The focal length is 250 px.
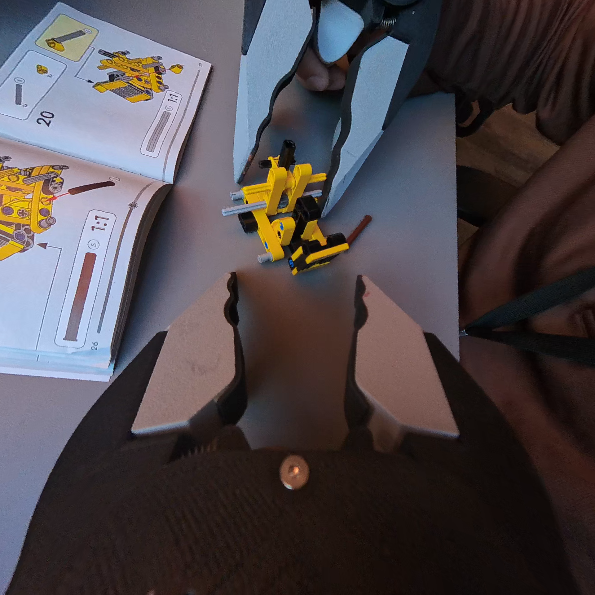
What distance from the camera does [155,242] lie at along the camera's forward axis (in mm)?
146

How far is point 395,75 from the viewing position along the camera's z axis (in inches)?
5.68

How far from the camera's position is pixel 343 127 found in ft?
0.531

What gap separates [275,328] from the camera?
15.3 centimetres

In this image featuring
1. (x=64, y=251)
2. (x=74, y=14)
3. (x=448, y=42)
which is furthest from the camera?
(x=448, y=42)

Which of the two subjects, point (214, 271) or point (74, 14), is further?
point (74, 14)

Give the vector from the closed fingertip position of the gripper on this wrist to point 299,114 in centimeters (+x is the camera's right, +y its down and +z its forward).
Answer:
(0.2, -14.1, 6.0)

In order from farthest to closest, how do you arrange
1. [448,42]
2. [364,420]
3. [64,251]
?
1. [448,42]
2. [64,251]
3. [364,420]

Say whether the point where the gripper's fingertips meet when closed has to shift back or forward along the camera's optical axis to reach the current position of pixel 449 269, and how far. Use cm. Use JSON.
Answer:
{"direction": "forward", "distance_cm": 6.0}

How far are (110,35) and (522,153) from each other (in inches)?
92.33

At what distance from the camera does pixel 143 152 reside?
154 mm

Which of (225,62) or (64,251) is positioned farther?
(225,62)

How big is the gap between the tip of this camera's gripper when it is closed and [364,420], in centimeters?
9.7

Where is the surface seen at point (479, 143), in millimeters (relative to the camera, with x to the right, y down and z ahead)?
(1140, -965, 1560)

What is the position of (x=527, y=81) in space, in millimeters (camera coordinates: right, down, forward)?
(249, -234, 271)

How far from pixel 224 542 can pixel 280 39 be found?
0.198 metres

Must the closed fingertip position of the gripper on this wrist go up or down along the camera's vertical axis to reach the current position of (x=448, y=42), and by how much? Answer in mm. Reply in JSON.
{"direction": "up", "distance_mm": 222}

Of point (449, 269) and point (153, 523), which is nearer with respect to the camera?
point (153, 523)

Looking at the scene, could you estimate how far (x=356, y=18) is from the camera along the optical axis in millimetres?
146

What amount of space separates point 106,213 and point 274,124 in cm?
14.8

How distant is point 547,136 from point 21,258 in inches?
19.14

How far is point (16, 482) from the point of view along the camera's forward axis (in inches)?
4.00

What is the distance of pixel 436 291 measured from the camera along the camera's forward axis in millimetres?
200

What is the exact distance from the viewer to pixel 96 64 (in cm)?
16.6

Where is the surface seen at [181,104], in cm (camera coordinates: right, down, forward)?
(-8.2, -13.6, 17.7)

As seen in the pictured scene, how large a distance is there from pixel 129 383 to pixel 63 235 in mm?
87

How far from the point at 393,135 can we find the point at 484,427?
0.872 ft
